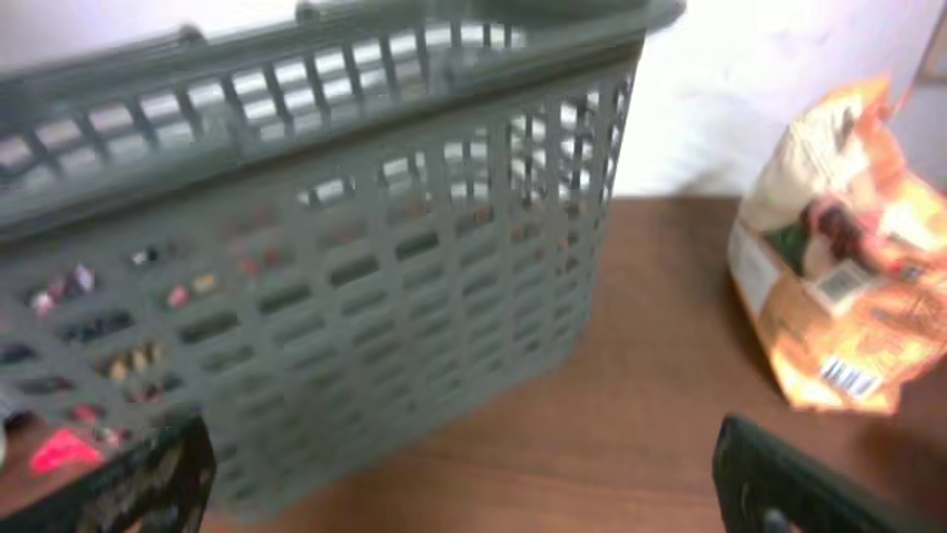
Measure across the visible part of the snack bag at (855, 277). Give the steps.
True size: about 21.1 cm
Opposite edges: (789, 126), (902, 382)
Size in the image = sqrt((902 - 789)^2 + (382 - 126)^2) = 280 px
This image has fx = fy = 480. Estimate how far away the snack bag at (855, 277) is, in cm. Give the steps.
Depth = focal length * true size / size in the image = 480 * 21.1 / 280 = 36.2 cm
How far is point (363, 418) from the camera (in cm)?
33.0
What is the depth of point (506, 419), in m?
0.39
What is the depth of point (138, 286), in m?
0.20
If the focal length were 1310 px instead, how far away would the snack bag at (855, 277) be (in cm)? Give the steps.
Depth = focal length * true size / size in the image = 1310 * 21.1 / 280 = 98.7 cm
